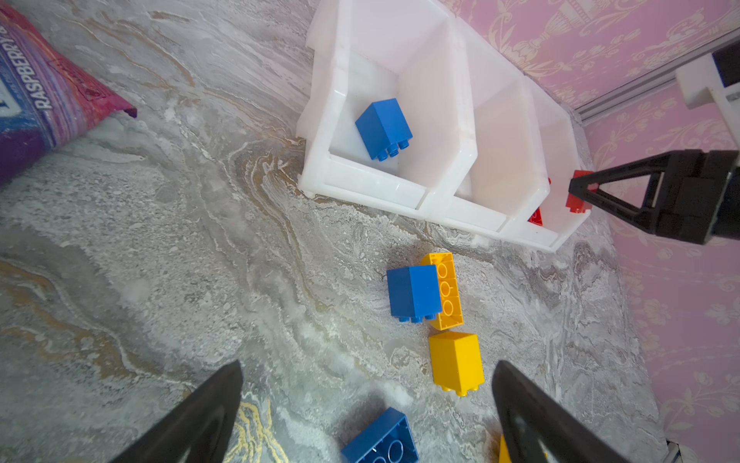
- up/down move to align with the blue lego at (381, 124) (tool frame): up: 6.1 centimeters
- fingertips to the blue brick at (412, 282): 12.3 centimeters
- jaw tip to the yellow lego at (453, 348) distance: 15.5 centimeters
